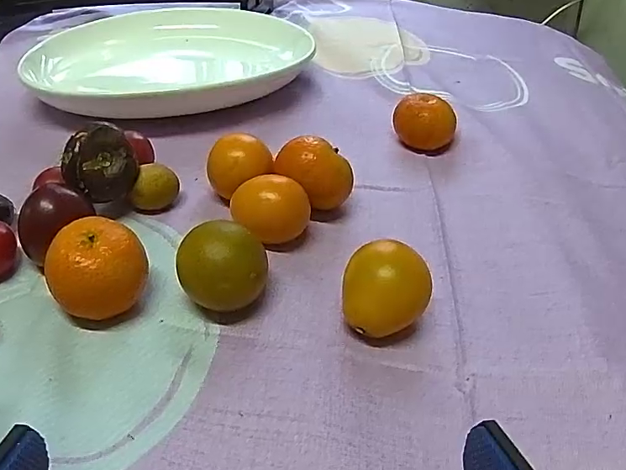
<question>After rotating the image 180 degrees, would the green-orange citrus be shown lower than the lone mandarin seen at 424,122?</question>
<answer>no</answer>
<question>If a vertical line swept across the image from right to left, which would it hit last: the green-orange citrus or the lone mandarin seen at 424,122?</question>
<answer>the green-orange citrus</answer>
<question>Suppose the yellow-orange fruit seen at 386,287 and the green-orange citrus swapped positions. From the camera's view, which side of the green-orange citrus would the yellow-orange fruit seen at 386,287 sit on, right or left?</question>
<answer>left</answer>
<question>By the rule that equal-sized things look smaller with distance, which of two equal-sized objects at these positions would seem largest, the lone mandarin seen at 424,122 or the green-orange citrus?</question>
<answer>the green-orange citrus</answer>
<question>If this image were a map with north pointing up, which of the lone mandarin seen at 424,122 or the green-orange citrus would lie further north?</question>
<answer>the lone mandarin</answer>
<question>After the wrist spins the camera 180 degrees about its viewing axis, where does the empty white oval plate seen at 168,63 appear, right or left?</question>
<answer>right</answer>
